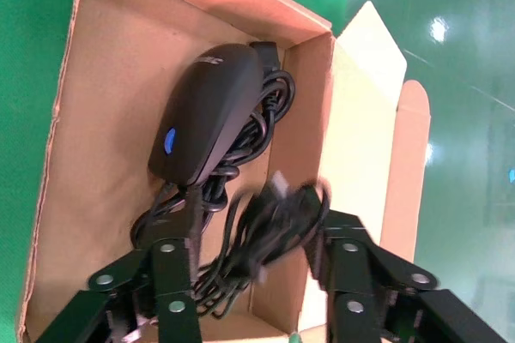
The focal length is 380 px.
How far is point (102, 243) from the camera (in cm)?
24.5
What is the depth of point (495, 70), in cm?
54.5
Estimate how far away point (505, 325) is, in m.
0.592
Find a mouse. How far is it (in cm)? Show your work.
Position in the image: (216, 91)
Edge pixels: (165, 180), (245, 45)
Size in pixels = sqrt((245 - 165)^2 + (180 - 45)^2) = 157 px
Physical size: about 10.3 cm
Depth = focal length * physical size / size in pixels = 380 * 10.3 / 157 = 24.9 cm
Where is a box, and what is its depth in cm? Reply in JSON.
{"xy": [143, 28], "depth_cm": 25.4}
